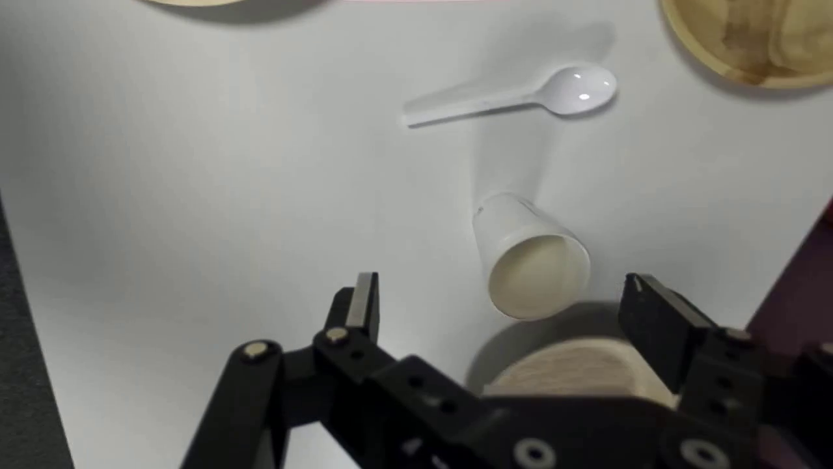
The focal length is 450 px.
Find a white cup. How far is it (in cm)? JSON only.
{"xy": [533, 255], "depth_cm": 34.3}
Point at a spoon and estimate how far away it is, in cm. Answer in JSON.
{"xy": [580, 86], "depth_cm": 34.4}
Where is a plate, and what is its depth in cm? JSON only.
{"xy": [759, 40], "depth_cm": 35.2}
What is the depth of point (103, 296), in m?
0.406
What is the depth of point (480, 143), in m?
0.375
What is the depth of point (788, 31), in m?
0.352
